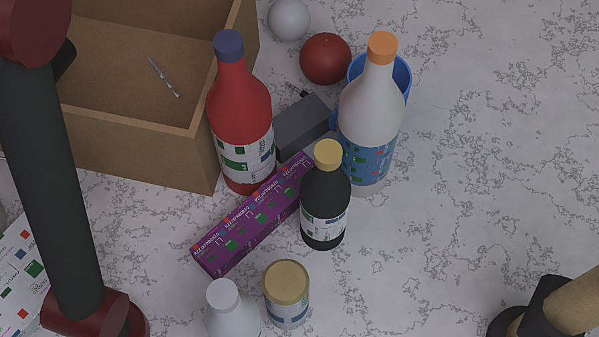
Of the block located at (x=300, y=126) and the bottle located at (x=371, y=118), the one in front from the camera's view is the bottle.
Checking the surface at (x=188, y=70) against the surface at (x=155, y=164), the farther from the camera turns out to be the surface at (x=188, y=70).
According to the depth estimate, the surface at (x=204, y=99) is 77.9 centimetres from the camera.
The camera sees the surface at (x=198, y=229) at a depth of 88.8 centimetres.
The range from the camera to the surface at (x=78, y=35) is 102.6 centimetres.
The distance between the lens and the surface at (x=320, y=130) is 93.1 centimetres.
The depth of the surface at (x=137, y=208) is 90.2 centimetres.
